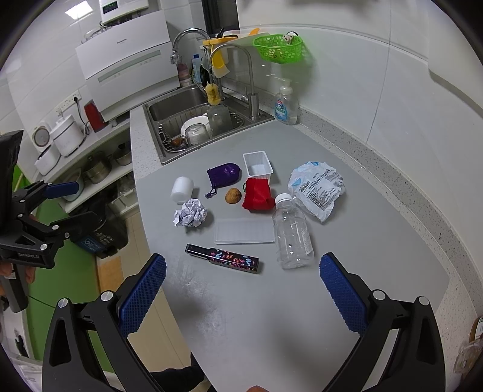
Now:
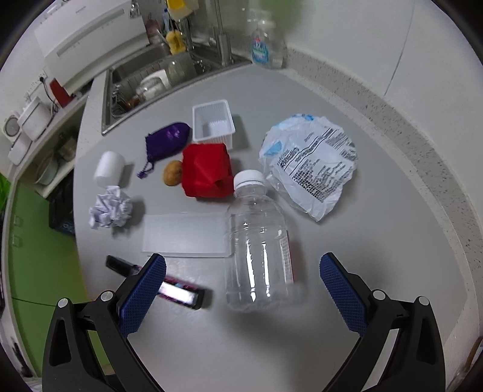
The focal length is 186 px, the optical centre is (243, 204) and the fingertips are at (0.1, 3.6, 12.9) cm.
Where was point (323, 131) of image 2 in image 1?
[324, 171]
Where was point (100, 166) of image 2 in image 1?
[176, 185]
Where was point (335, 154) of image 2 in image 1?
[330, 184]
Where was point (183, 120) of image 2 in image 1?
[233, 162]
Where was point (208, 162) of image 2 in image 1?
[261, 188]
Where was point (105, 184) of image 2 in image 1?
[180, 199]
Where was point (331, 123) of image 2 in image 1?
[329, 166]
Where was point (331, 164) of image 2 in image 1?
[327, 189]
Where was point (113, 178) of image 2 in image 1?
[187, 195]
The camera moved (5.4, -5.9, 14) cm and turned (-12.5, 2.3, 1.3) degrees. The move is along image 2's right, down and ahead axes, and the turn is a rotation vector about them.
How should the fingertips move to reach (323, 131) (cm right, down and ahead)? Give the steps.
Same point in image 1: (324, 171)
Lens distortion: too large to triangulate
Depth by eye: about 19.0 cm
Right of the camera: about 9.4 cm
Down from the camera: about -8.5 cm
Offset = (right, down, depth) - fingertips = (9.4, -8.5, 19.0) - (0.1, 3.6, 12.9) = (9.3, -12.1, 6.1) cm
Between the fingers? no
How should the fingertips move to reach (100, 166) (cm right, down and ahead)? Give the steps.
Same point in image 1: (176, 185)
Lens distortion: too large to triangulate
Depth by eye: about 20.6 cm
Right of the camera: about -20.8 cm
Down from the camera: about -5.5 cm
Offset = (right, down, depth) - fingertips = (-20.8, -5.5, 20.6) - (0.1, 3.6, 12.9) = (-20.9, -9.1, 7.7) cm
Between the fingers? no
